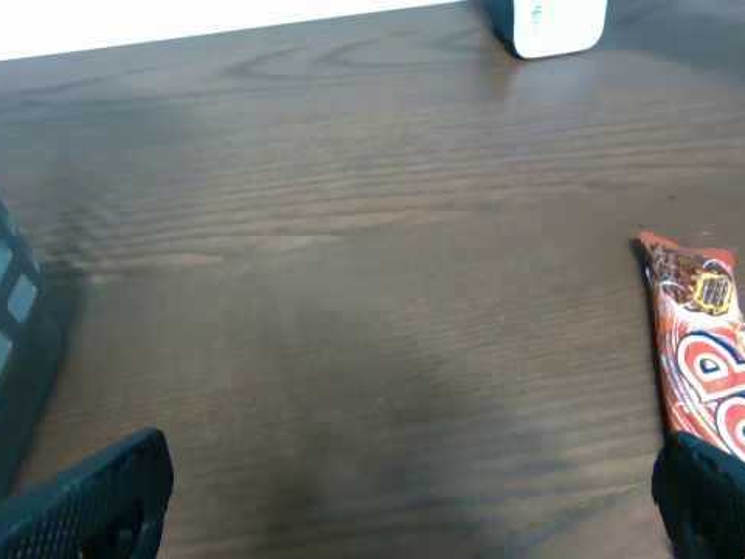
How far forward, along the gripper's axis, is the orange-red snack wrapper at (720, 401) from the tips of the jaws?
0.101 m

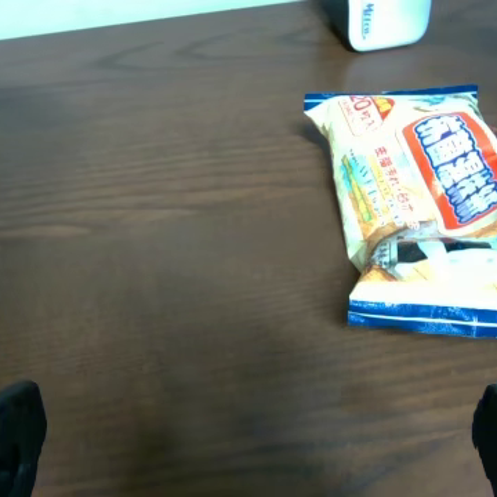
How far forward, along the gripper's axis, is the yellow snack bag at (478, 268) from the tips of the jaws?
0.113 m

